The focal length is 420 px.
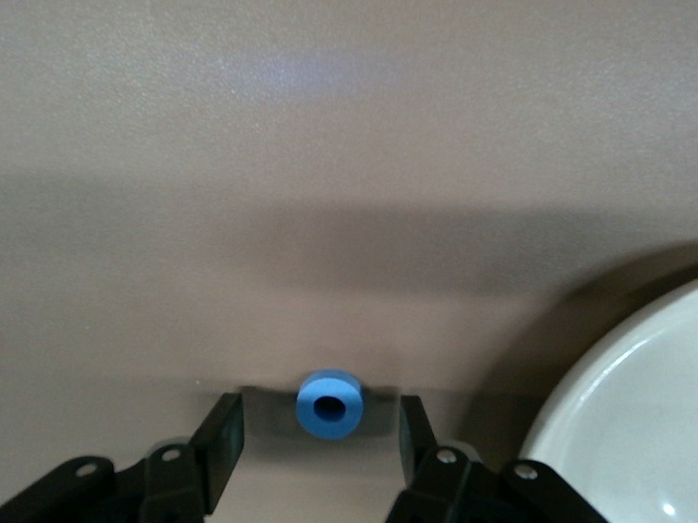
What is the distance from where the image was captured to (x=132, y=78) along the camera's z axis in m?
0.133

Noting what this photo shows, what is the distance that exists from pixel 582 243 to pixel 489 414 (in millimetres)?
72

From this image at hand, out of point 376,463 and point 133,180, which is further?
point 376,463

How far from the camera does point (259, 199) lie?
0.142 m

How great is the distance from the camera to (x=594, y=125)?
13.7 centimetres

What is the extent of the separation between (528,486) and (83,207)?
0.518ft

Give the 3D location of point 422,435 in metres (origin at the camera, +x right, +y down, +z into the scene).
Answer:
(0.021, 0.052, 0.126)

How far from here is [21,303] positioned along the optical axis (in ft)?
0.495

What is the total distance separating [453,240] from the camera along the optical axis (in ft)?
0.477

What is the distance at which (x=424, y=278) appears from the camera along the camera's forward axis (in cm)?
14.9

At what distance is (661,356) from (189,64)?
0.190m

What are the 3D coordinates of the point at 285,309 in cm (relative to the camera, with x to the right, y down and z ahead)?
(-2.4, 1.7, 15.1)

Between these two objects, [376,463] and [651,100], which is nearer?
[651,100]

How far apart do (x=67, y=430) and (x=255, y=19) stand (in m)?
0.166

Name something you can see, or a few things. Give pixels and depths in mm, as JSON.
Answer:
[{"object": "beige plate", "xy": [633, 414], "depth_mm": 157}]

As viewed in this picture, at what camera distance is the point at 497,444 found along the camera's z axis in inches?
6.45

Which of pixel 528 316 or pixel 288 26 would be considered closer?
pixel 288 26

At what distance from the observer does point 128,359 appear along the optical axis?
6.14 inches
